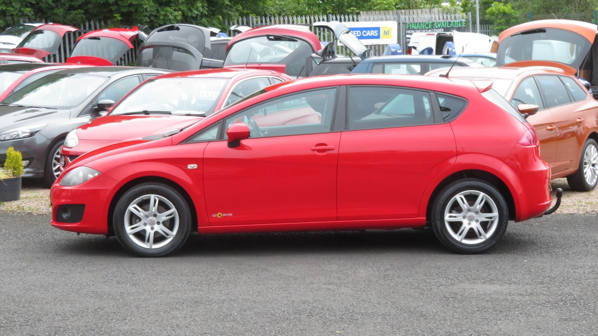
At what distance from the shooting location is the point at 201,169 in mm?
6277

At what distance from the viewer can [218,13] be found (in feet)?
88.5

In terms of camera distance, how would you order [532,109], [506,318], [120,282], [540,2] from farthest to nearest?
[540,2]
[532,109]
[120,282]
[506,318]

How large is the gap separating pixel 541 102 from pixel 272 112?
163 inches

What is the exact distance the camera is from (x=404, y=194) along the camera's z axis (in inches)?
249

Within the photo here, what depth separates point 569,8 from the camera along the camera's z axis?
48.7 metres

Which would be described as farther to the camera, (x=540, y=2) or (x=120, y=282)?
(x=540, y=2)

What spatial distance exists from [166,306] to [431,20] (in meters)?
26.0

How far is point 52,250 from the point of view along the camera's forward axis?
6746mm

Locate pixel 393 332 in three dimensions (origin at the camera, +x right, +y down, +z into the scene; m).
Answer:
(0.57, 1.00, 4.48)

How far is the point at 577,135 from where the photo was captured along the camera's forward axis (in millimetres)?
9273

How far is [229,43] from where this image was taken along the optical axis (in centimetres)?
1571

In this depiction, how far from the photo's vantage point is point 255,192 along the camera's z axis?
629cm

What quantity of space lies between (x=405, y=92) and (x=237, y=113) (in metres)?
1.48

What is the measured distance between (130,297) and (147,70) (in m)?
6.82

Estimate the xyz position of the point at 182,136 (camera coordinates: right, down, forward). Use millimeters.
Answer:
(-1014, -278, 6414)

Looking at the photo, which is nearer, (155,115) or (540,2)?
(155,115)

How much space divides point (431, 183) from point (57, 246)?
3511 millimetres

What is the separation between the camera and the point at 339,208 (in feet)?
20.7

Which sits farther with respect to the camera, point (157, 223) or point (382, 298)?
point (157, 223)

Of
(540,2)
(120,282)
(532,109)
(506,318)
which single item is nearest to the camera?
(506,318)

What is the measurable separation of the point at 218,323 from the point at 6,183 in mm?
5606

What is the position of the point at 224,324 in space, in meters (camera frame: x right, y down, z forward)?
(-0.47, 0.98, 4.64)
